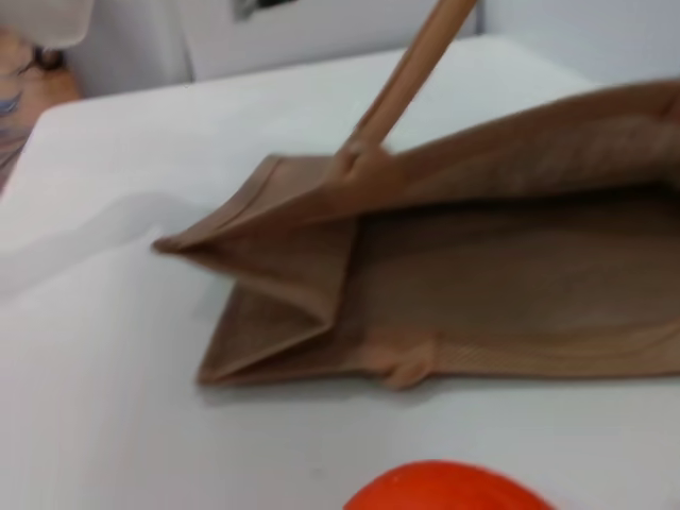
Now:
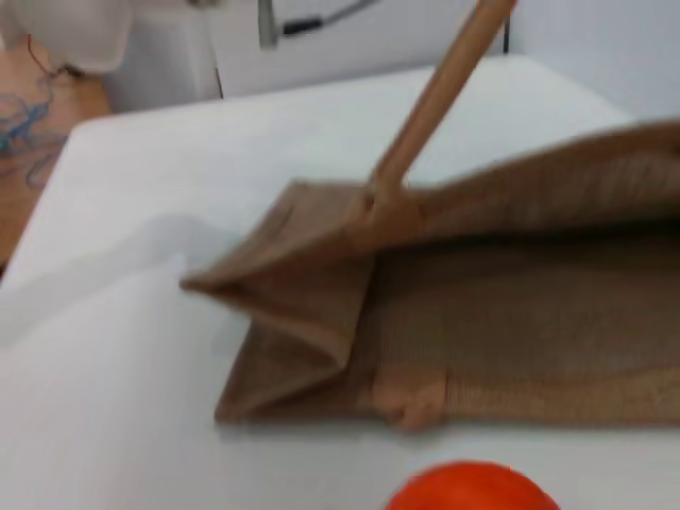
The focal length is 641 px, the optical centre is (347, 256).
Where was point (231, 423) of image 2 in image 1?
[214, 386]
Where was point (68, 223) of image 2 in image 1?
[37, 202]
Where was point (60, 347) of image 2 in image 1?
[31, 321]
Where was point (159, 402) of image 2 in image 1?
[138, 370]
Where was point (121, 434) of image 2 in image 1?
[99, 402]
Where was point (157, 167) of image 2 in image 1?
[129, 147]
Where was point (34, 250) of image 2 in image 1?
[2, 229]
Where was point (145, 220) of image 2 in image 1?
[117, 197]
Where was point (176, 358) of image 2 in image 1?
[155, 328]
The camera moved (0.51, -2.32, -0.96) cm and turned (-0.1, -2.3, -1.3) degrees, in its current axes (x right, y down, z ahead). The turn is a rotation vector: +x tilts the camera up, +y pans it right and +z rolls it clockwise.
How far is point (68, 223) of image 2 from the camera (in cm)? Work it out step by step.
Same point in image 1: (37, 202)
Lens distortion: small
Corrected for the turn = (37, 202) rotated by (0.1, 2.3, 1.3) degrees = (69, 195)
Parallax in y = 195 − 223 = -28 px
Pixels from centre = 195 − 256 = -61 px
Depth = (focal length × move down − pixels from centre × move ahead) / parallax = (641 × (-2.32) − (-61) × (-0.96)) / (-28) = (-1487.12 − 58.56) / (-28) = -1545.68 / (-28) = 55.2 cm
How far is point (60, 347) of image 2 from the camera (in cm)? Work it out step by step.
Same point in image 1: (31, 321)
Lens distortion: small
Corrected for the turn = (31, 321) rotated by (0.1, 2.3, 1.3) degrees = (61, 312)
Parallax in y = 312 − 347 = -35 px
Pixels from centre = 312 − 256 = 56 px
Depth = (focal length × move down − pixels from centre × move ahead) / parallax = (641 × (-2.32) − 56 × (-0.96)) / (-35) = (-1487.12 − (-53.76)) / (-35) = -1433.36 / (-35) = 41.0 cm
